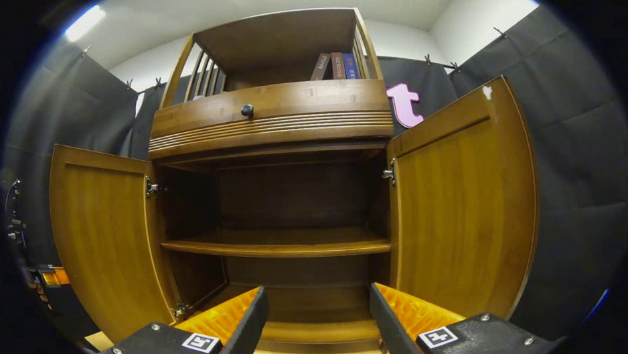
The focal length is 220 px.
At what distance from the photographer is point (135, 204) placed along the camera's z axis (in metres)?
0.340

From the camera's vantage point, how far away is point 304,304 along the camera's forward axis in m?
0.589

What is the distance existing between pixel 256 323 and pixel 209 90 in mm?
965

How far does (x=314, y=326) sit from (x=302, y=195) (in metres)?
0.510

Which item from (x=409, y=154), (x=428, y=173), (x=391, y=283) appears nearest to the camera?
(x=428, y=173)

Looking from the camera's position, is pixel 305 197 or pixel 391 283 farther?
pixel 305 197

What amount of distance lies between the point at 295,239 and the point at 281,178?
337 mm

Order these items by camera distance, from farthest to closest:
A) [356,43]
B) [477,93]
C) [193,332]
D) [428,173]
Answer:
[356,43]
[428,173]
[477,93]
[193,332]

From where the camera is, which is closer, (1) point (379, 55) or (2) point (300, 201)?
(2) point (300, 201)

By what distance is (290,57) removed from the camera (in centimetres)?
79.5

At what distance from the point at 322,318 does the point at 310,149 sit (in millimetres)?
528

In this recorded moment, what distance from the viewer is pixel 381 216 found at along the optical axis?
47.9 centimetres

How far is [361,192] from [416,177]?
0.480m

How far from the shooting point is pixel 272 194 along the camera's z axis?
2.568ft

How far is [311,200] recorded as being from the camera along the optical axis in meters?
0.777

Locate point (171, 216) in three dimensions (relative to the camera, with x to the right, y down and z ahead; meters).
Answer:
(-0.379, 0.114, 0.462)

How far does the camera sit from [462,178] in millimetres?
193

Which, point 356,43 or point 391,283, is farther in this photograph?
point 356,43

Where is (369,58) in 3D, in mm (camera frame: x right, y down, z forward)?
(144, -351, 462)

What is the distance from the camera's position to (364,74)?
1.899 feet

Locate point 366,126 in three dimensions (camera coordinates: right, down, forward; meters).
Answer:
(0.101, -0.112, 0.393)

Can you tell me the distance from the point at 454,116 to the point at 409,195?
6.86 inches

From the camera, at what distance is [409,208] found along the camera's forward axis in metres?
0.328
